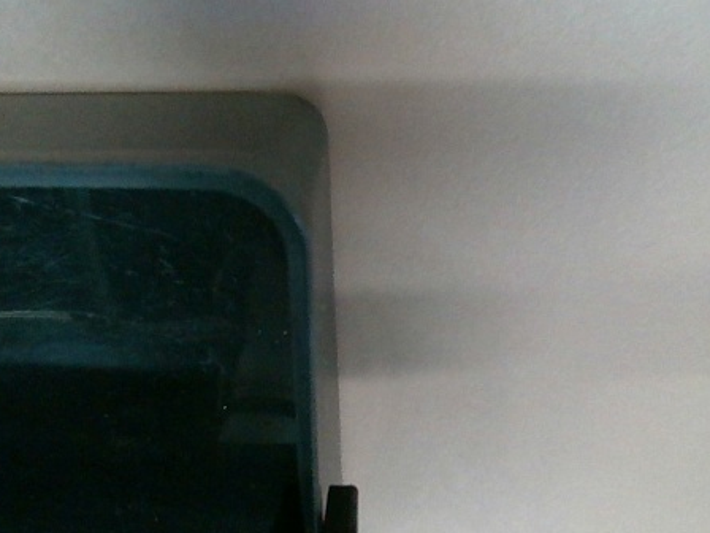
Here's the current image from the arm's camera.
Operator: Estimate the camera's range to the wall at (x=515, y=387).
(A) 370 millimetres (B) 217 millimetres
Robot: (B)
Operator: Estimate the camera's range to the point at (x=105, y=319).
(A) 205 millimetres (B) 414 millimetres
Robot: (A)
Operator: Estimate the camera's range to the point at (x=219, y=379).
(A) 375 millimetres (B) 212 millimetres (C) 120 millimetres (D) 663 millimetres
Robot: (B)
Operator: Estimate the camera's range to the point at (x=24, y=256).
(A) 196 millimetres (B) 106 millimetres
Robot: (A)
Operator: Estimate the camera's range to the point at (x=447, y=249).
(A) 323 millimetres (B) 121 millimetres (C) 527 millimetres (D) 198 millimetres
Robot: (D)
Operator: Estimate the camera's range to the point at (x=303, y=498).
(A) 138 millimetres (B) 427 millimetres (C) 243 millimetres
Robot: (A)
